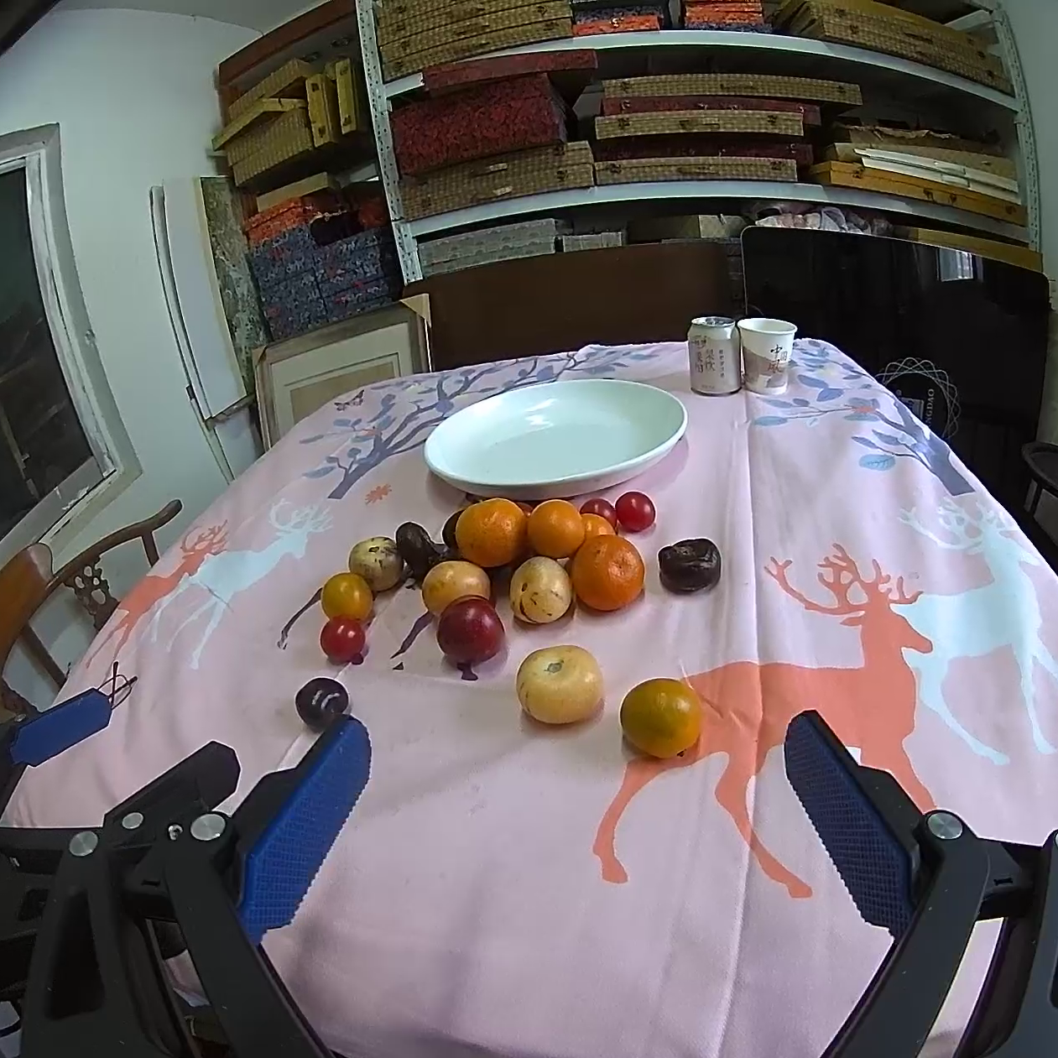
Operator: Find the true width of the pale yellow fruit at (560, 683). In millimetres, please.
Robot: Something like 42 mm.
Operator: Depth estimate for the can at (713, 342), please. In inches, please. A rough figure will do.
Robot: About 22 in.
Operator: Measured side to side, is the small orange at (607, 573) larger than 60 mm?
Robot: No
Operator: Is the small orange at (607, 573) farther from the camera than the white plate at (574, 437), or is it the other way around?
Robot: The white plate is further away.
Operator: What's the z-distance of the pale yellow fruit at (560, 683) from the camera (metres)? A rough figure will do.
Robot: Around 0.25 m.
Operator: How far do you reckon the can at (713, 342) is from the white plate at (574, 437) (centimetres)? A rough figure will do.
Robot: Around 21 cm.
